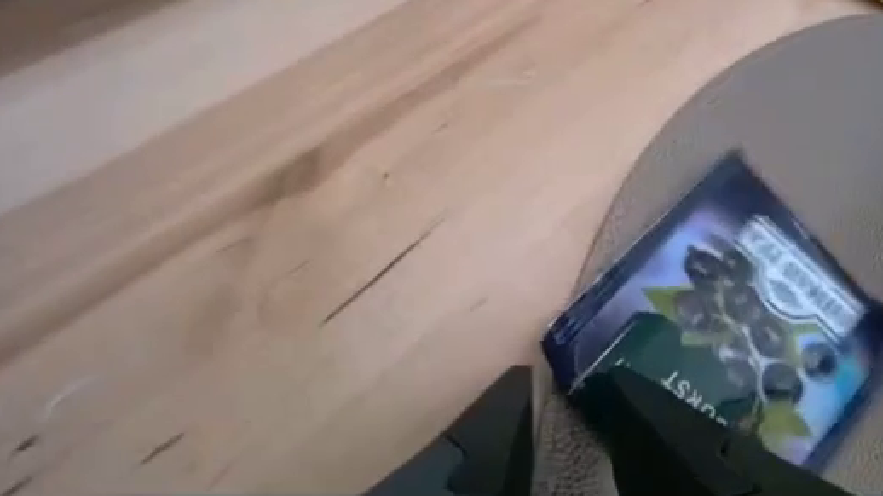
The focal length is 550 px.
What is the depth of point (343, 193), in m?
0.114
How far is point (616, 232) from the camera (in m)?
0.128
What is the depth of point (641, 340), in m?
0.116
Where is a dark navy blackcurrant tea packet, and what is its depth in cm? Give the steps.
Pixel: (727, 309)
Endpoints: (628, 251), (830, 449)
Apparent size = √((830 - 628)² + (449 - 251)²) = 283 px
Physical size ≈ 6.3 cm
Depth = focal length × physical size / apparent size = 550 × 6.3 / 283 = 12.2 cm
